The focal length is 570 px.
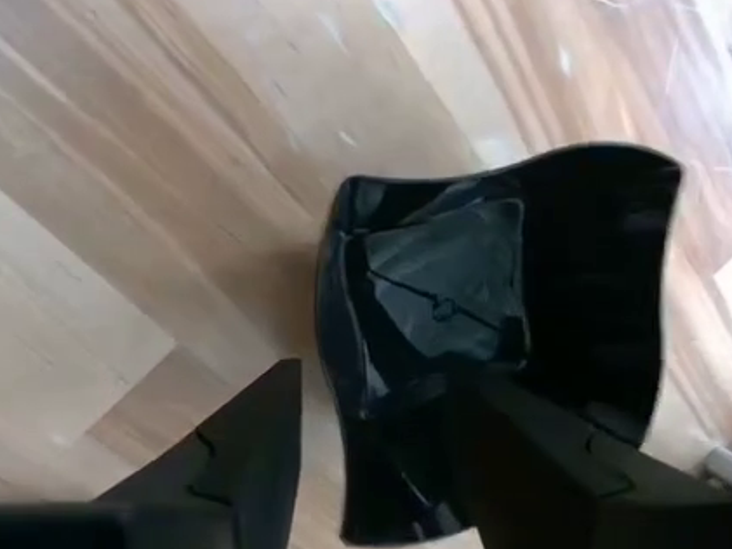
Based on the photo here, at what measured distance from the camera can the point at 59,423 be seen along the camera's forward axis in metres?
0.13

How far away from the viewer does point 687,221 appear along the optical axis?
7.41 inches

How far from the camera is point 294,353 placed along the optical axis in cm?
14.8

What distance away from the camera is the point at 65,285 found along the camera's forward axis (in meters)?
0.12

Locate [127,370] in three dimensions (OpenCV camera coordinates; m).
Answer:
(-0.058, 0.023, 0.132)

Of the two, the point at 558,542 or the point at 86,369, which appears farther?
the point at 86,369

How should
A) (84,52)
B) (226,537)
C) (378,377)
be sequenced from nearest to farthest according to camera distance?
(226,537), (84,52), (378,377)

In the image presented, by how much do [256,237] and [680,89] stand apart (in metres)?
0.13

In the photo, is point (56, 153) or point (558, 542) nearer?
point (558, 542)

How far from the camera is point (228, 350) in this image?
14.0 centimetres

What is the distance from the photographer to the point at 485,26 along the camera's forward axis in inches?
5.58

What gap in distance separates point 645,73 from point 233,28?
11.6 cm

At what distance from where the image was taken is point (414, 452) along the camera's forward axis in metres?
0.13

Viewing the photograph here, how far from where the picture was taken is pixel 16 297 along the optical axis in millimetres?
118

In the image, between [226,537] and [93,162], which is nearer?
[226,537]

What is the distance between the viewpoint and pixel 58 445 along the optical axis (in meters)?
0.13

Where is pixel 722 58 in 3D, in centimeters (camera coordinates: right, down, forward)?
(10.5, -6.4, 17.4)

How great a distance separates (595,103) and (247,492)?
14.5cm

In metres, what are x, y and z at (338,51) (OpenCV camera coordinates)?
(-0.007, -0.051, 0.130)

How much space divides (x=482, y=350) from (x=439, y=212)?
4.2 cm

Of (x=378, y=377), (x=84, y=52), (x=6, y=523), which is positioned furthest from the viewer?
(x=378, y=377)

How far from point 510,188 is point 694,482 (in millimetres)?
94

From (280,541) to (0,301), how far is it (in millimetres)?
83
